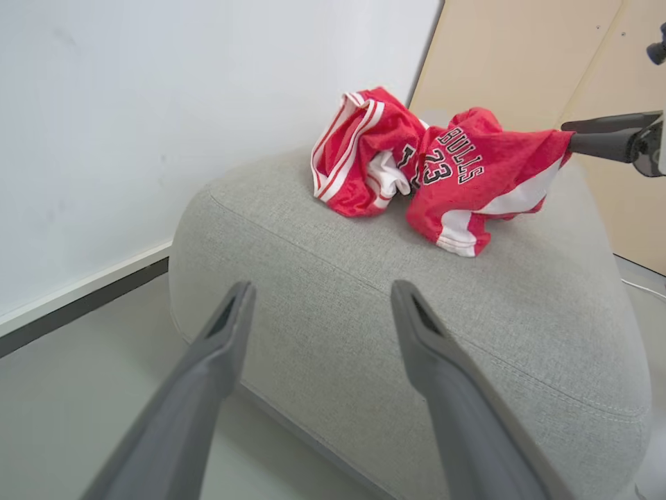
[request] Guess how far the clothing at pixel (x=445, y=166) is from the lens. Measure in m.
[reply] Estimated at 0.347 m.
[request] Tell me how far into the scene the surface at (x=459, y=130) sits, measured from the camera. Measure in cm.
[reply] I'd estimate 34.1 cm.
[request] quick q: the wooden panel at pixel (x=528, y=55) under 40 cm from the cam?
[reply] No
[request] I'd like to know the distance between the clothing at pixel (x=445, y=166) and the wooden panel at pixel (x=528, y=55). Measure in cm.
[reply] Estimated: 103.6 cm.
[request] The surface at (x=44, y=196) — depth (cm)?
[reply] I'd estimate 44.6 cm.
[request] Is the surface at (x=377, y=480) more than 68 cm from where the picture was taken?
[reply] No
